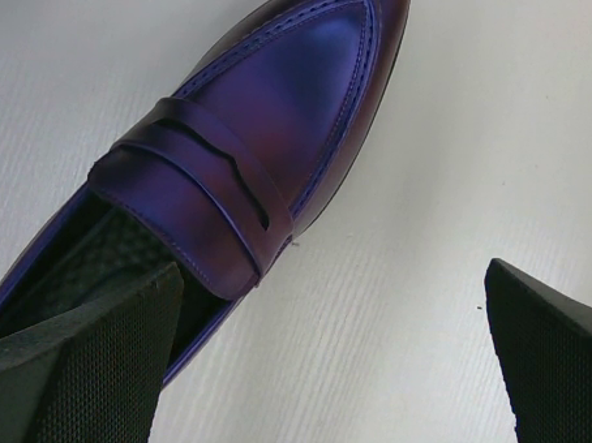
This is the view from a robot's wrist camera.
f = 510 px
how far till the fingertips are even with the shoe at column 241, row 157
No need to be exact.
That'd be 7 centimetres.
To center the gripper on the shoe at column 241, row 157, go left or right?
My answer: left.
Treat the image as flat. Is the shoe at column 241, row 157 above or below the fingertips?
In the image, the shoe at column 241, row 157 is above the fingertips.
